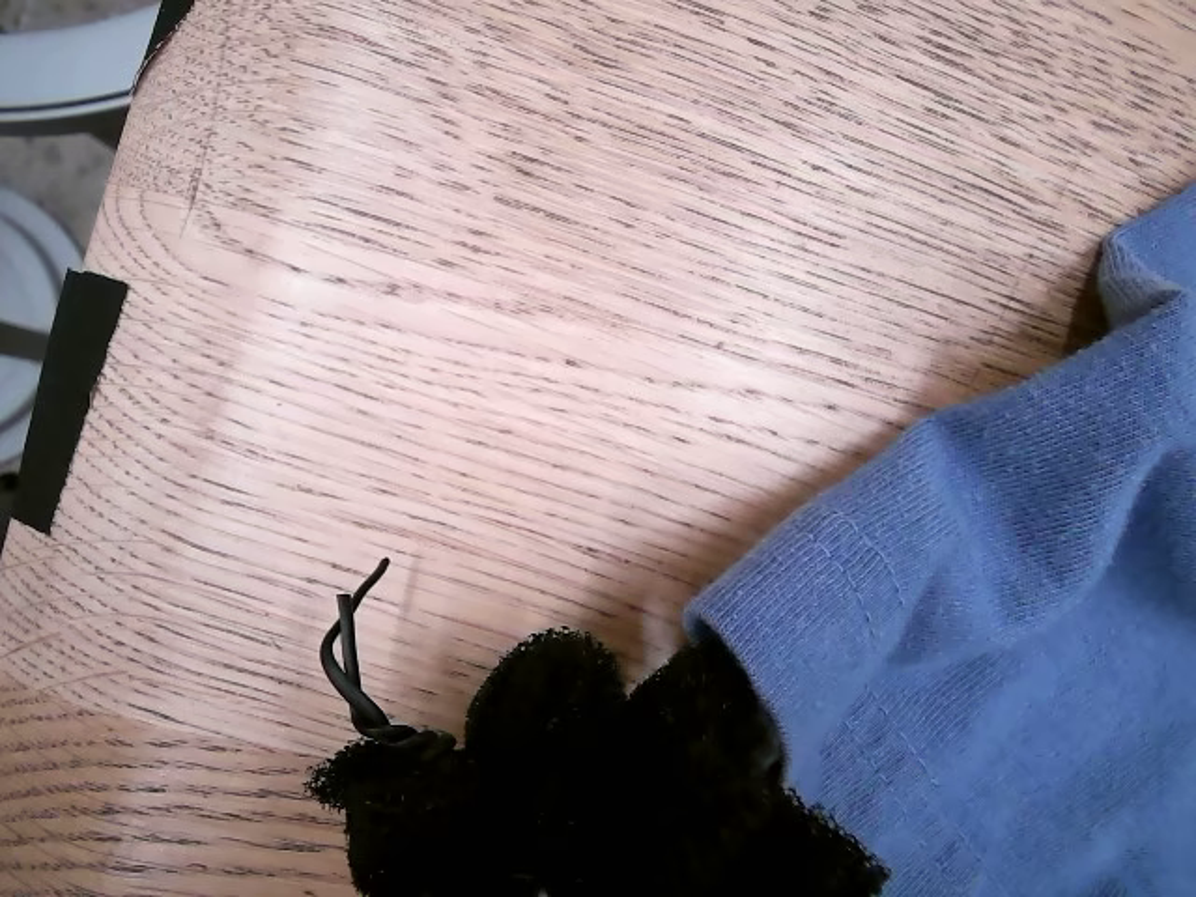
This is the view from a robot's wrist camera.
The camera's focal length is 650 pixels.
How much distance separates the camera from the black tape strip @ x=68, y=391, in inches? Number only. 3.2
